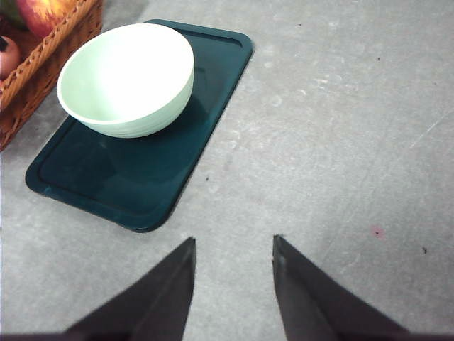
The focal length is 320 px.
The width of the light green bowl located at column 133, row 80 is 5.1 inches.
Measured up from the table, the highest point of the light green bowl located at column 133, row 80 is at 2.5 inches.
